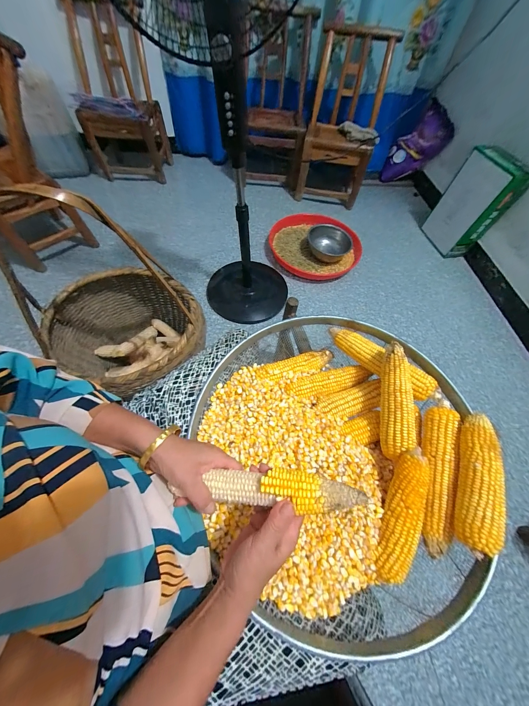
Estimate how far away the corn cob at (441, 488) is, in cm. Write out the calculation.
Edge pixels: (442, 400), (432, 557)
True size ~ 26.6 cm
Apparent size = sqrt((442 - 432)**2 + (557 - 400)**2) = 157 px
Focal length ~ 240 px
Depth = focal length * true size / apparent size = 240 * 26.6 / 157 = 40.7 cm
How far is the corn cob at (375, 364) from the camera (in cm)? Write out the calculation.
Edge pixels: (330, 330), (434, 395)
True size ~ 25.7 cm
Apparent size = sqrt((434 - 330)**2 + (395 - 330)**2) = 123 px
Depth = focal length * true size / apparent size = 240 * 25.7 / 123 = 50.1 cm
